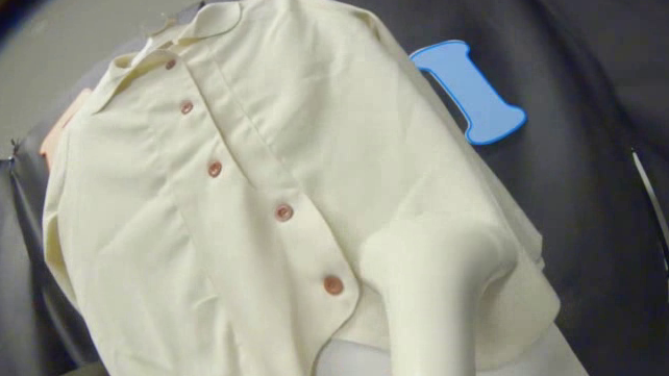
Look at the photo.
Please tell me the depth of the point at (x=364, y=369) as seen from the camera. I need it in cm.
21.1 cm
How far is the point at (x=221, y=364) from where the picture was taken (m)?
0.229 m
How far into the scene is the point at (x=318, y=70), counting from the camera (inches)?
12.5 in
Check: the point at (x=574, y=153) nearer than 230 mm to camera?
no
